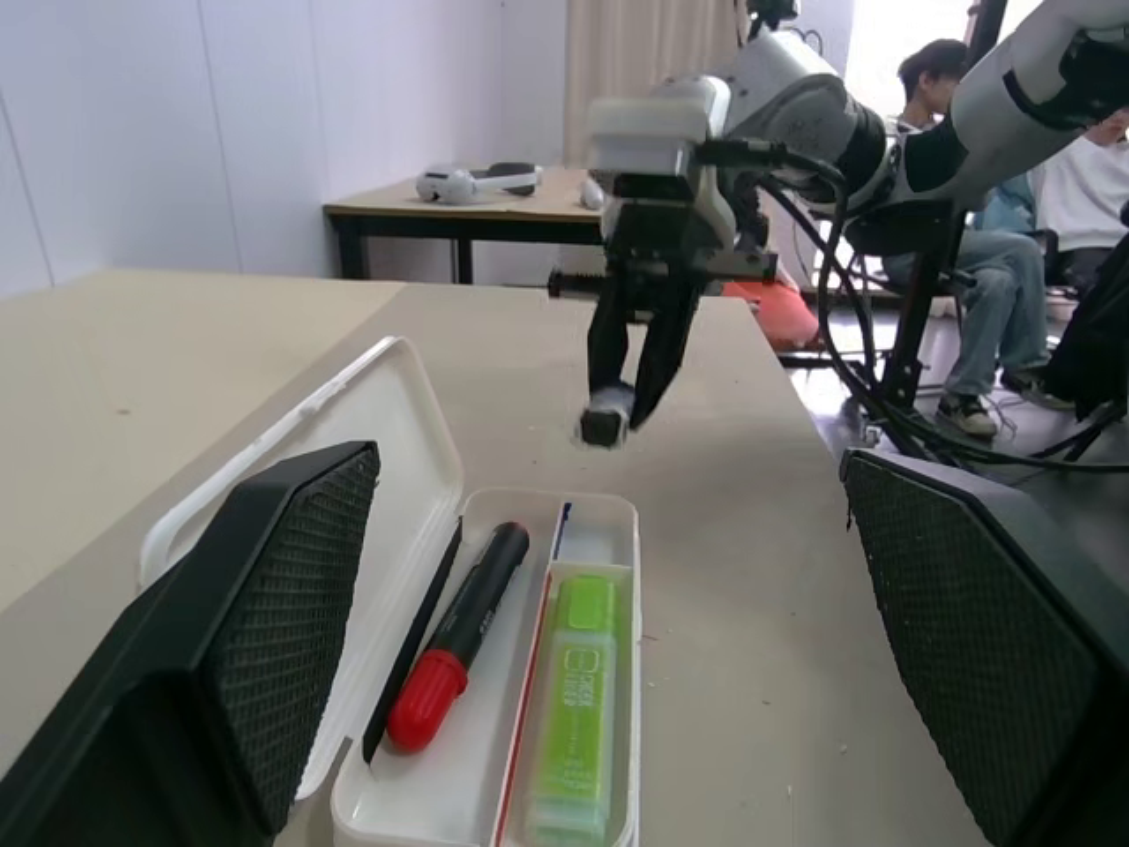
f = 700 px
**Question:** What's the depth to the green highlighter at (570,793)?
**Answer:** The camera is 21cm from the green highlighter at (570,793).

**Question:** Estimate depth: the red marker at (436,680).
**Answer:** Close to 23cm.

